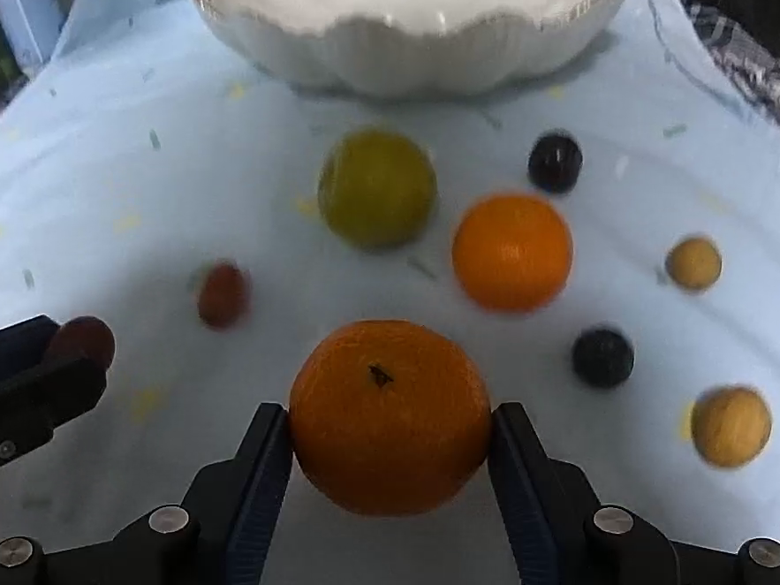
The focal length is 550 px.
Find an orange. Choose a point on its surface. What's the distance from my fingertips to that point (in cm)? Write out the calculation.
Where the fingertips would meet: at (394, 419), depth ≈ 12.9 cm
Orange: at (389, 404), depth ≈ 10.6 cm
Forward = object depth - fingertip depth = 10.6 - 12.9 = -2.3 cm
Right of the fingertips ≈ -0.1 cm
Down from the fingertips ≈ -1.0 cm
Straight-line distance = sqrt(forward^2 + right^2 + down^2) = sqrt((-2.3)^2 + (-0.1)^2 + (-1.0)^2) = 2.5 cm
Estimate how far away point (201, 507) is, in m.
0.08
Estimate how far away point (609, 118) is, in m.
0.28
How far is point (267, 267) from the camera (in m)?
0.22
